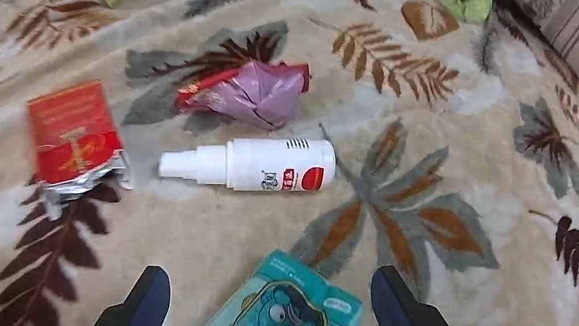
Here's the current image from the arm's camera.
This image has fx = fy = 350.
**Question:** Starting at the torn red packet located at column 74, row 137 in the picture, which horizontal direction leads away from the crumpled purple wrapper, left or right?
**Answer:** left

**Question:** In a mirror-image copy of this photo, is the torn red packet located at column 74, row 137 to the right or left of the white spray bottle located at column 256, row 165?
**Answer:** right

